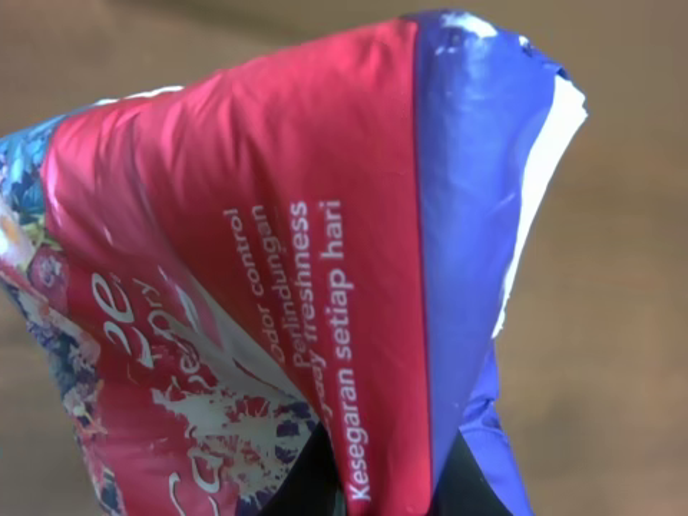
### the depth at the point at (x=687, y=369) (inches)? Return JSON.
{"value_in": 26.6}

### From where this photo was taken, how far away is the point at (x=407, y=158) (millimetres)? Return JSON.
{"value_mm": 55}

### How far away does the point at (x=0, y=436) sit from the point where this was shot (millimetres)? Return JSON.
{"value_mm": 413}

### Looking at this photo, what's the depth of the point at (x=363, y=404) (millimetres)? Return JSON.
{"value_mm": 60}

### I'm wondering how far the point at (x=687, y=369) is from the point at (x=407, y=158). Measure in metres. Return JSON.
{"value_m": 0.828}

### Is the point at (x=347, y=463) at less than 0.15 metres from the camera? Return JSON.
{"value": true}

